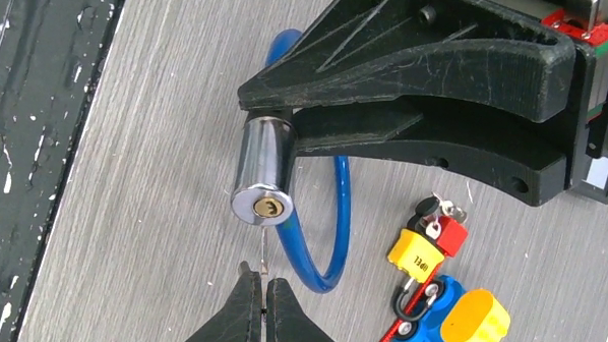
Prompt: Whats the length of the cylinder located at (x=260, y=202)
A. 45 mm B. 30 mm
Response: A. 45 mm

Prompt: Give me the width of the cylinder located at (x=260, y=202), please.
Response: 21 mm.

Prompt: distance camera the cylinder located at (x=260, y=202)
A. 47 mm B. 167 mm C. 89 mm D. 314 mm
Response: B. 167 mm

